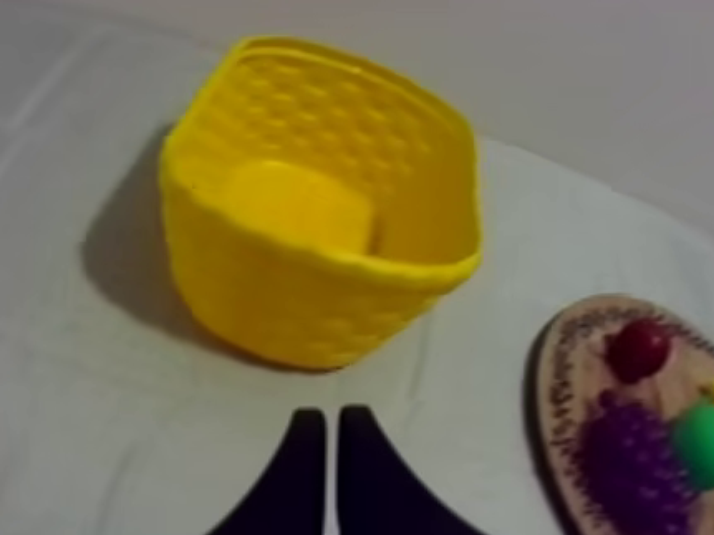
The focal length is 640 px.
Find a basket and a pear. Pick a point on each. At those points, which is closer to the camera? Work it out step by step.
Basket: at (299, 300), depth ≈ 35.0 cm
Pear: at (709, 444), depth ≈ 42.0 cm
Compare the depths: 35.0 < 42.0
Closer: basket
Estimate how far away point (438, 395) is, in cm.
44.1
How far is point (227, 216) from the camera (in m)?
0.317
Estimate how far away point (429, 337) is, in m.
0.475
